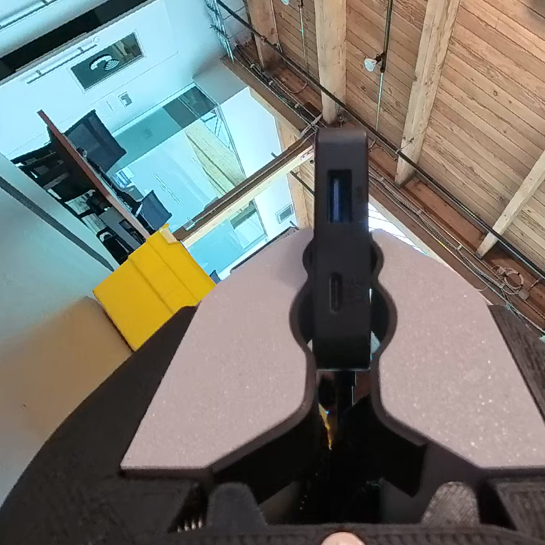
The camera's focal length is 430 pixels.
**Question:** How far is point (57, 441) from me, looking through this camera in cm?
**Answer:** 7

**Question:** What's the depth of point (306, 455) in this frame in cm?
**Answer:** 7

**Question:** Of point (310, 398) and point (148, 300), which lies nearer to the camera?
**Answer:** point (310, 398)

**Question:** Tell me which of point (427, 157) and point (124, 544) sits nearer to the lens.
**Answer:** point (124, 544)

